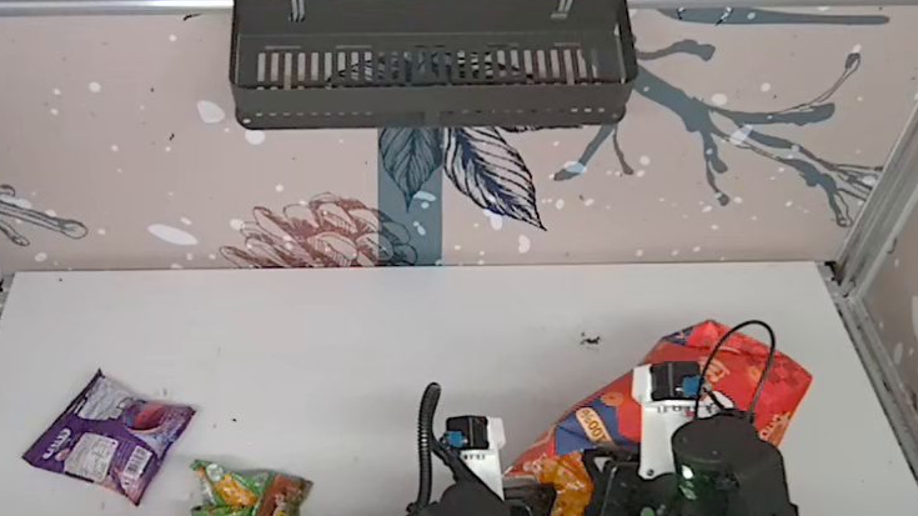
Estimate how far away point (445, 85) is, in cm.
106.5
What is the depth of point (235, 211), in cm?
119.9
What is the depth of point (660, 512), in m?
0.682
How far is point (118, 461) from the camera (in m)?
0.997
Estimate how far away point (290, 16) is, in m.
0.926
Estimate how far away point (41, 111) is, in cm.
108.1
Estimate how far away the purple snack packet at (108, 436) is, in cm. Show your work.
Physical span ≈ 10.5 cm
Edges: (91, 480), (126, 393)
Apparent span = √((126 - 91)² + (480 - 393)²) = 94 px
Focal length ≈ 910 px
Distance from the camera = focal length × physical span / apparent span = 910 × 10.5 / 94 = 101.6 cm
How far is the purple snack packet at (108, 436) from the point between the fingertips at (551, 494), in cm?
49.0
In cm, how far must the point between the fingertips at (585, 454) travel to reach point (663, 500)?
13.2
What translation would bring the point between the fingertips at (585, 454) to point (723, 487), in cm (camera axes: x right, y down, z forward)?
4.0, -0.2, -21.8
